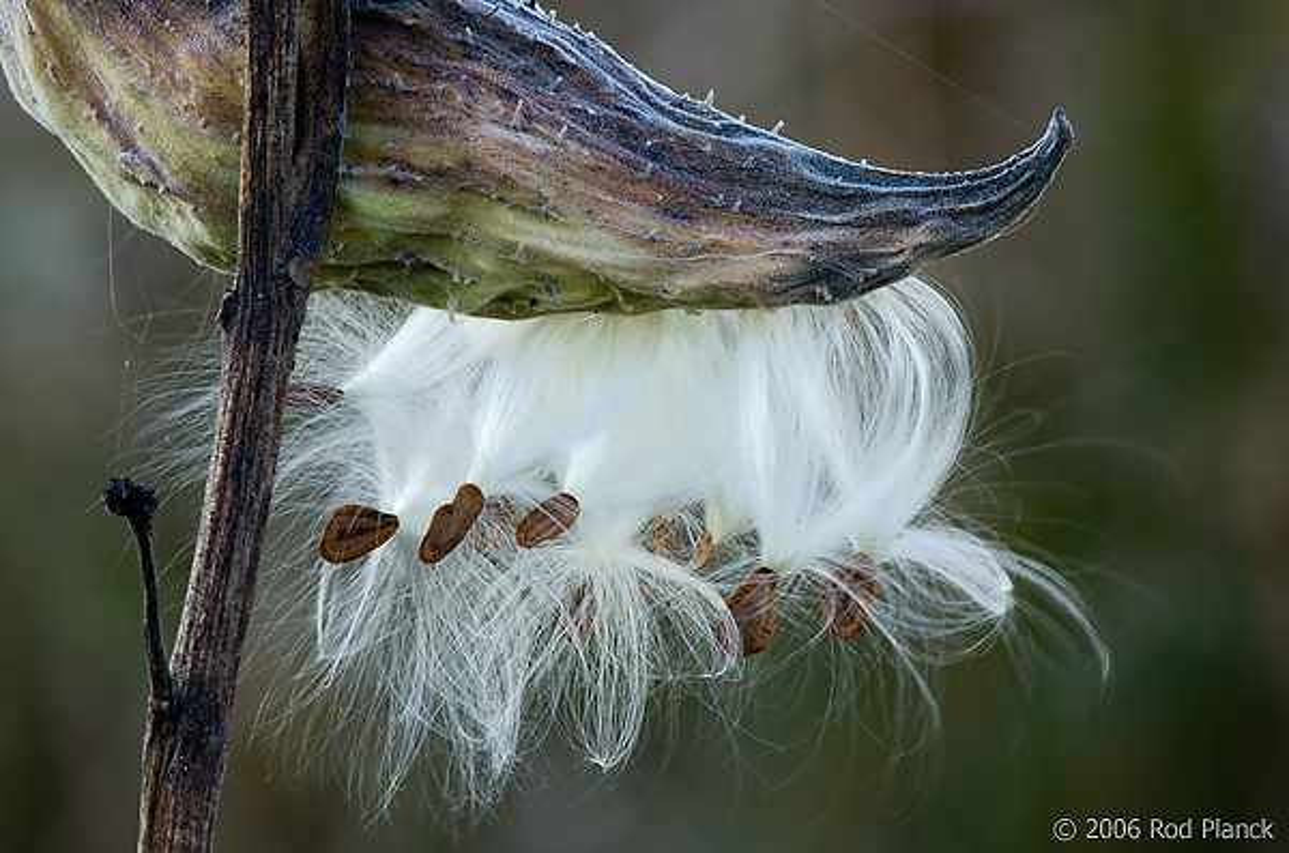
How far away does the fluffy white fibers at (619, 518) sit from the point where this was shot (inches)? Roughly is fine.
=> About 7 inches.
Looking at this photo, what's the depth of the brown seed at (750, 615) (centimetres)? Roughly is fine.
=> About 17 centimetres.
